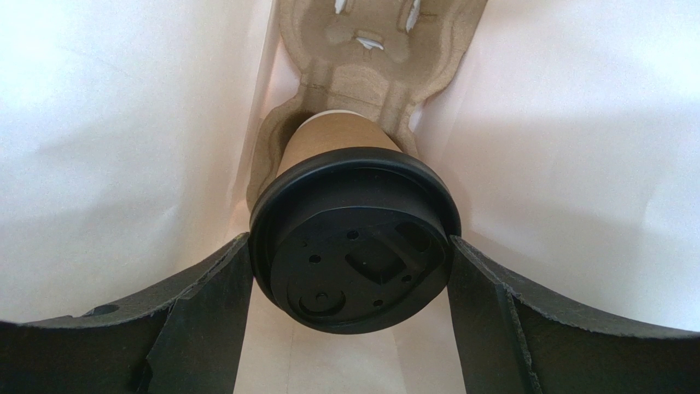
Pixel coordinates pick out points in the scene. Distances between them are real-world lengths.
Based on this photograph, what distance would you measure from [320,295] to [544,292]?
3.08 inches

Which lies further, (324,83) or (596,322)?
(324,83)

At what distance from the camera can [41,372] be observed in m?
0.048

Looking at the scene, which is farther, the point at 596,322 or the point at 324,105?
the point at 324,105

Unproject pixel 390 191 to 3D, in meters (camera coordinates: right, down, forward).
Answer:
(0.012, -0.003, 0.123)

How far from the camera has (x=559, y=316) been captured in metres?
0.070

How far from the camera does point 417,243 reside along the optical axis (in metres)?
0.130

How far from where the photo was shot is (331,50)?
0.732 feet

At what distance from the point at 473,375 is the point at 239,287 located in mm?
80

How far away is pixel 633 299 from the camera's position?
0.723 ft

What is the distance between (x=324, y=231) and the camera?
4.74 inches

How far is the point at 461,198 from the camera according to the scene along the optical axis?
10.57 inches

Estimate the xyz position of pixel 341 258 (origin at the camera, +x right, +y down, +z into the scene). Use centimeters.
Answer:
(-0.5, 2.1, 12.8)

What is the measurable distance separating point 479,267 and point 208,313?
0.078 m

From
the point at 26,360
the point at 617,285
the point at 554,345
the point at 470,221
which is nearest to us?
the point at 26,360

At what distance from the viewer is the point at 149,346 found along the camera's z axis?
0.066 m

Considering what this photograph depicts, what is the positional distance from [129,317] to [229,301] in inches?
1.70
